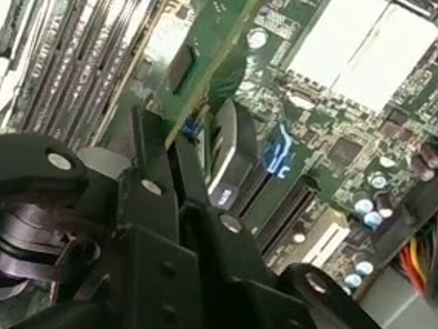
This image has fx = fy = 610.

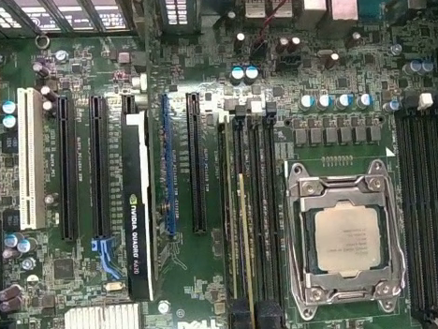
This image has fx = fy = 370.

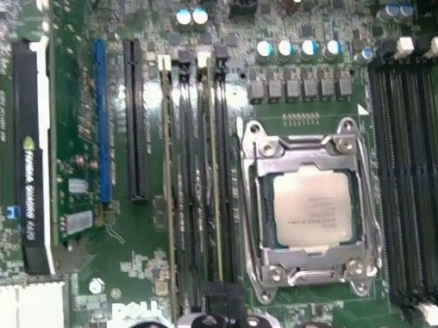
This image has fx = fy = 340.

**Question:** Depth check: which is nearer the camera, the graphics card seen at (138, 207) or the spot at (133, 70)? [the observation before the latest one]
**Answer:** the graphics card seen at (138, 207)

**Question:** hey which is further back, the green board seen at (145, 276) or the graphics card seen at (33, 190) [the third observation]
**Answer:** the green board

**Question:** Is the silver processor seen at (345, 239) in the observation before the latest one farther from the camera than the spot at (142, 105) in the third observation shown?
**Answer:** yes

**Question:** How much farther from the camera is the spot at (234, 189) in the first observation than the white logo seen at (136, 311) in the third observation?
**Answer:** 3.4cm

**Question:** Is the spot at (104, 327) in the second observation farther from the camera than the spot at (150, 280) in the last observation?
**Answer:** yes

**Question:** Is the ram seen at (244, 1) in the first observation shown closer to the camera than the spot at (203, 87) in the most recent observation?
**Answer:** no

